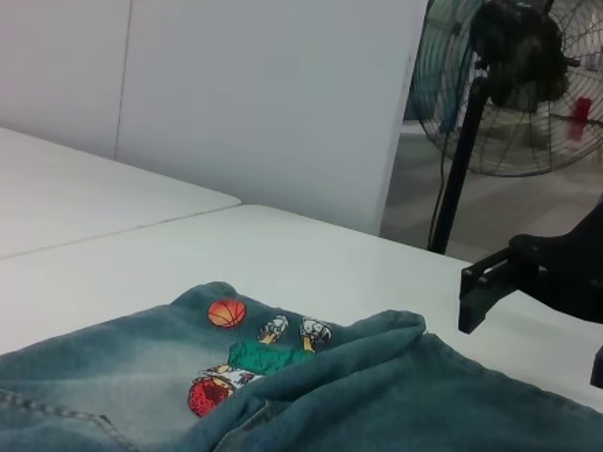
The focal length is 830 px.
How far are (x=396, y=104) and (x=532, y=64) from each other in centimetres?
93.0

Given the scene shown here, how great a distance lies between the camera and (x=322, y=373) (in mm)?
484

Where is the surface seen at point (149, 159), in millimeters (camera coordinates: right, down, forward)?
(-211, -93, 1151)

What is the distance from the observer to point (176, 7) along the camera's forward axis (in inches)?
43.48

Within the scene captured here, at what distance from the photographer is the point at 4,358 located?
486 millimetres

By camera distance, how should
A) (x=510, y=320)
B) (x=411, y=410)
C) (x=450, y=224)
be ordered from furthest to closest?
1. (x=450, y=224)
2. (x=510, y=320)
3. (x=411, y=410)

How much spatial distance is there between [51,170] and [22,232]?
27.8 centimetres

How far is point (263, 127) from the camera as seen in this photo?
1.077m

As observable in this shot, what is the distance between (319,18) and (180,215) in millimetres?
307

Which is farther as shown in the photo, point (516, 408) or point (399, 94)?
point (399, 94)

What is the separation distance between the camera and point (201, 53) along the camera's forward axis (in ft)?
3.604

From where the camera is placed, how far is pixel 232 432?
0.420m

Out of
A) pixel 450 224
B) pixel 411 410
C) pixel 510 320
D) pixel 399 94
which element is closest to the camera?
pixel 411 410

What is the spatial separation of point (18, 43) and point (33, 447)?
3.036ft

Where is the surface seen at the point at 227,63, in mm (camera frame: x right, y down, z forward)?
(-97, -211, 1086)

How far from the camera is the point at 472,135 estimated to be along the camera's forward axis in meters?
1.886

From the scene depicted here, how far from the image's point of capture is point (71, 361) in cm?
50.5

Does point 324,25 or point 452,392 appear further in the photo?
point 324,25

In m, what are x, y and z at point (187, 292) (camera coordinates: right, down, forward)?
(-0.090, 0.053, 0.650)

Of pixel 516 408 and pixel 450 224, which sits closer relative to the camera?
pixel 516 408

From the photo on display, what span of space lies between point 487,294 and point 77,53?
81.9cm

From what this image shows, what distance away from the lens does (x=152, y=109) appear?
1.140 metres

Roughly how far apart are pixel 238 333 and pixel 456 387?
0.524ft
